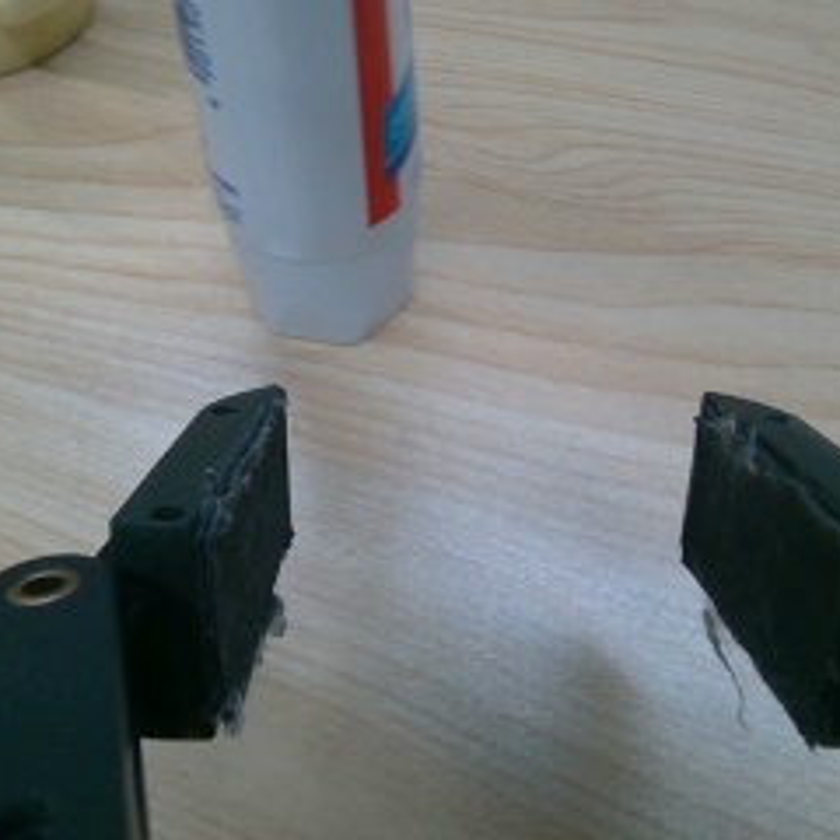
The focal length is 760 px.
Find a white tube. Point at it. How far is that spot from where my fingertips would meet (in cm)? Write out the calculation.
Where the fingertips would meet: at (485, 464), depth ≈ 11.2 cm
White tube: at (306, 166), depth ≈ 11.9 cm
Forward = object depth − fingertip depth = 11.9 − 11.2 = 0.7 cm
Right of the fingertips ≈ -2.7 cm
Down from the fingertips ≈ -4.6 cm
Total distance = √(forward² + right² + down²) = √(0.7² + (-2.7)² + (-4.6)²) = 5.4 cm
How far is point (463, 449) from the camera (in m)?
0.146
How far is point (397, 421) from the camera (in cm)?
14.9
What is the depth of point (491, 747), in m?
0.116
